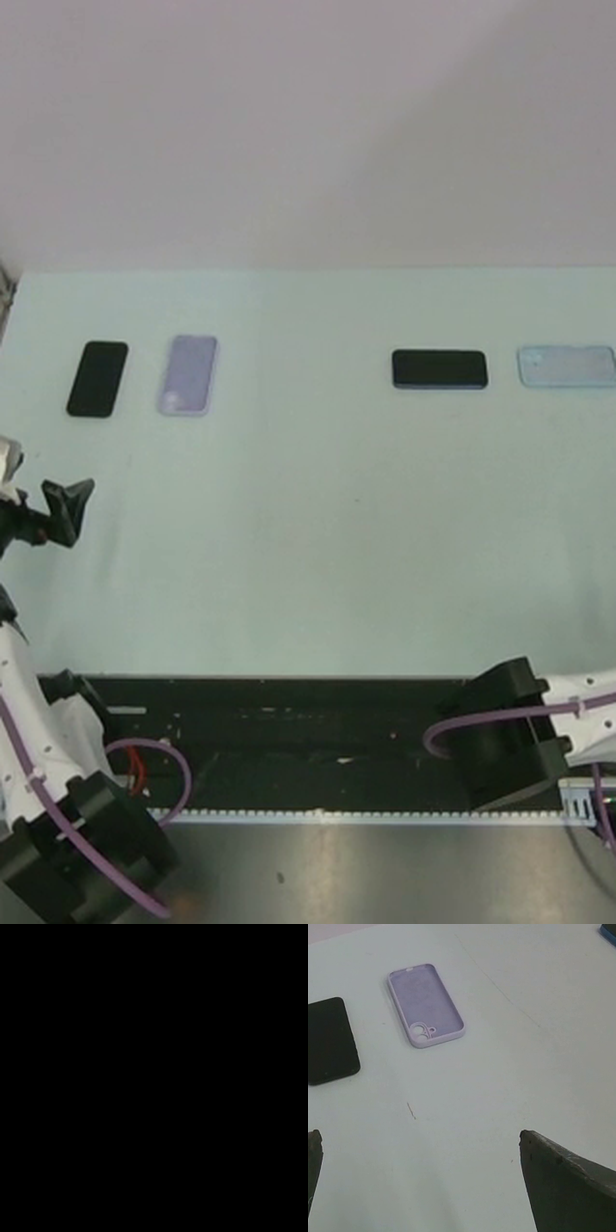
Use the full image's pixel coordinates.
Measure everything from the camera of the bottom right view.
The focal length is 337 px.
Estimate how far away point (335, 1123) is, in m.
0.386
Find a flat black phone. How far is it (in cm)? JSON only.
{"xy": [327, 1040], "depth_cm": 44.7}
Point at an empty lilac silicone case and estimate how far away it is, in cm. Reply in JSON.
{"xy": [427, 1006], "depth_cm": 47.1}
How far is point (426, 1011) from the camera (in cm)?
46.6
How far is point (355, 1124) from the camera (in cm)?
38.4
